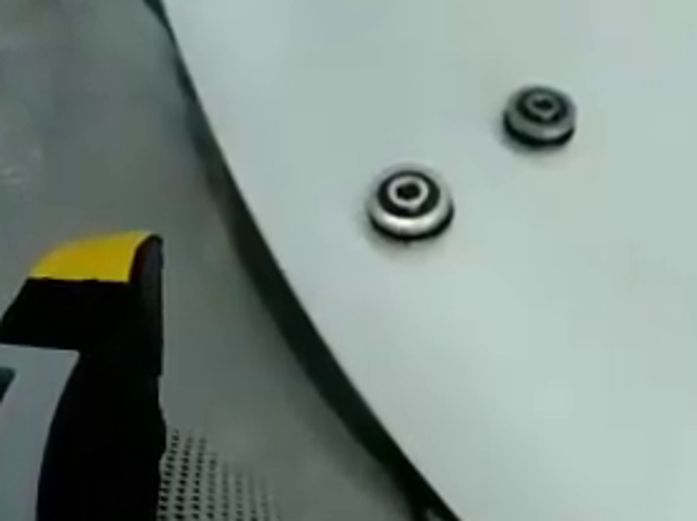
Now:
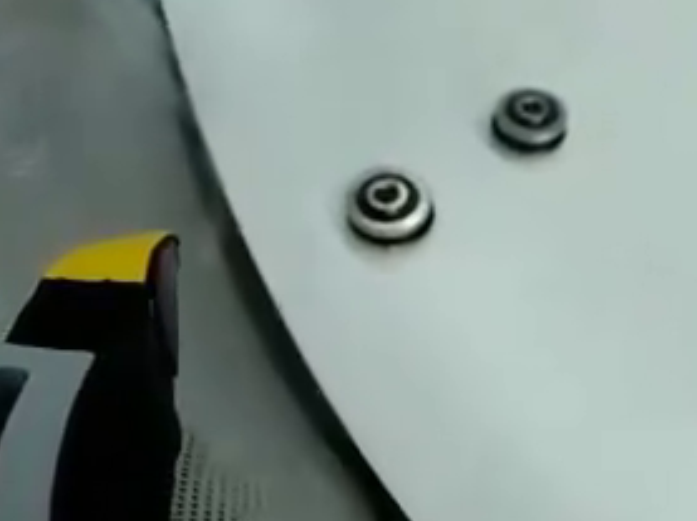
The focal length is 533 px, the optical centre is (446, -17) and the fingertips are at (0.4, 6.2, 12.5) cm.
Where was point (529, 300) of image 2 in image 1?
[549, 293]
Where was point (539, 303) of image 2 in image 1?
[559, 295]
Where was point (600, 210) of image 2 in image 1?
[611, 204]
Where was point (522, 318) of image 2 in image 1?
[543, 310]
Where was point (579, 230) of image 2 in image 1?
[593, 223]
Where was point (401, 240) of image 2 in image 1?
[422, 236]
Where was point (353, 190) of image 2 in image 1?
[374, 188]
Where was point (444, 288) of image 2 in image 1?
[464, 286]
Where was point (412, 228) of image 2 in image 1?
[433, 224]
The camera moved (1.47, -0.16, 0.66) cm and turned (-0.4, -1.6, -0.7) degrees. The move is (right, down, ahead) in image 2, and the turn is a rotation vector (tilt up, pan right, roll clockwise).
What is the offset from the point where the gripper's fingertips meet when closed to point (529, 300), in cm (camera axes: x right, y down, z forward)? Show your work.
Same point in image 1: (549, 293)
Lens distortion: too large to triangulate
Estimated depth ≈ 20.9 cm
Right of the camera ≈ 3.8 cm
Down from the camera ≈ 14.4 cm
From the fingertips = (right, down, depth) − fingertips = (3.8, 14.4, 20.9) − (0.4, 6.2, 12.5) = (3.4, 8.2, 8.4) cm
Between the fingers? no
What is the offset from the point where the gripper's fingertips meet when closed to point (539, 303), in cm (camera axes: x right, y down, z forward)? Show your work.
Same point in image 1: (559, 295)
Lens distortion: too large to triangulate
Estimated depth ≈ 20.8 cm
Right of the camera ≈ 4.2 cm
Down from the camera ≈ 14.5 cm
From the fingertips = (right, down, depth) − fingertips = (4.2, 14.5, 20.8) − (0.4, 6.2, 12.5) = (3.8, 8.3, 8.3) cm
Between the fingers? no
